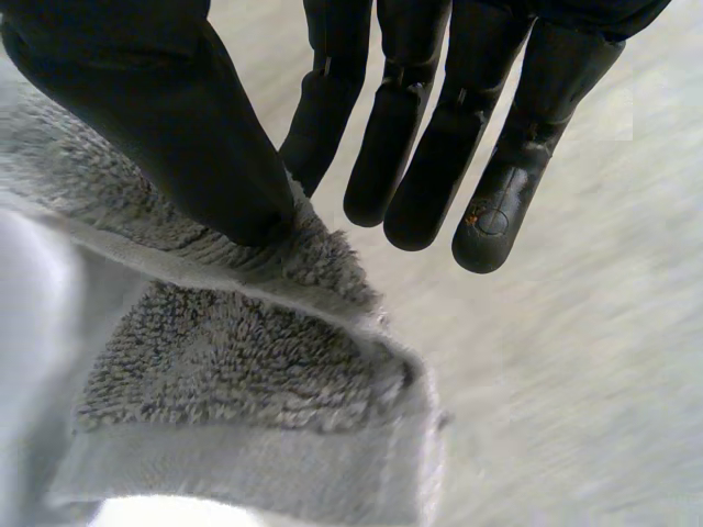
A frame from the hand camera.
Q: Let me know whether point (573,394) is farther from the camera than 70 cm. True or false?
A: False.
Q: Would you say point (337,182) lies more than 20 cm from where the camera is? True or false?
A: True.
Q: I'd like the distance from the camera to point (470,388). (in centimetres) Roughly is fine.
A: 54
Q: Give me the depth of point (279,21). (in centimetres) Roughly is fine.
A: 59
